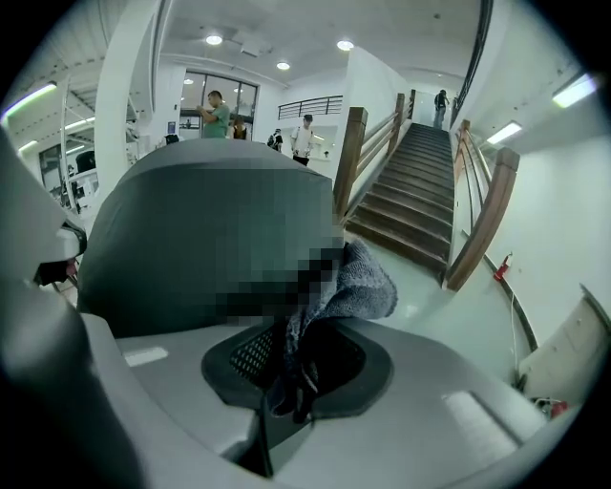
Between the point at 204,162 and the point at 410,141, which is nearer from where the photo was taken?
the point at 204,162

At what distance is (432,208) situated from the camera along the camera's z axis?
57.74 inches

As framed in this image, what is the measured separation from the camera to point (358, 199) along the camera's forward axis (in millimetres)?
1773

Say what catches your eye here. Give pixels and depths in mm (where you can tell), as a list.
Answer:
- canopy (209, 220)
- wooden staircase (420, 181): 1749 mm
- cloth (358, 277)

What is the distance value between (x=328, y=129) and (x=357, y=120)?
17.121 ft

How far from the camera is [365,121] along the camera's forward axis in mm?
1096

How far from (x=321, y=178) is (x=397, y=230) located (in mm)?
1567

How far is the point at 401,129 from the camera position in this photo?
2.43 metres

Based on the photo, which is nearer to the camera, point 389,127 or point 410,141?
point 389,127

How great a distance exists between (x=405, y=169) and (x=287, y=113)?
6.98 metres

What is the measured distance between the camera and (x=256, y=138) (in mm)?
6217

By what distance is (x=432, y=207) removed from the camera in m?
1.47

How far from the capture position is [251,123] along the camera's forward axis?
19.156 ft

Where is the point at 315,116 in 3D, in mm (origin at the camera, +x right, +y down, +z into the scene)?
(536, -5274, 5112)

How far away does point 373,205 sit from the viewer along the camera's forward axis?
169.6 cm

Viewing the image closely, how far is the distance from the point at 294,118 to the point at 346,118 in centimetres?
662.2

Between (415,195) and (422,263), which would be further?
(415,195)

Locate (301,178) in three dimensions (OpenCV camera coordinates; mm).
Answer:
(-3, -106, 237)
